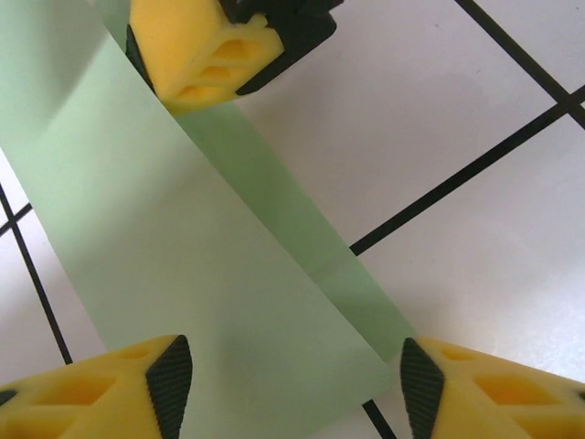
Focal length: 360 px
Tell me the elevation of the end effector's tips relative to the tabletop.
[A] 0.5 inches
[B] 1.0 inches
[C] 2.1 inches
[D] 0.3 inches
B
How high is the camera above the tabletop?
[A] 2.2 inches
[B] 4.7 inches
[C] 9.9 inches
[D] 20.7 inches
B
